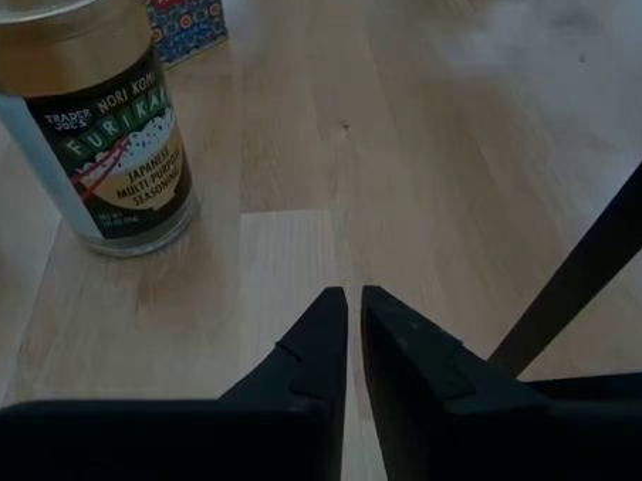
If I want the jaws centered on the box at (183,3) vertically in the wrist view, how far up or down do I go? A rough figure will do. Up by 9cm.
how far r the fingers from the tan-lidded jar
A rough figure will do. Approx. 12cm.
Identify whether the box is left or right of the gripper in the image. Left.
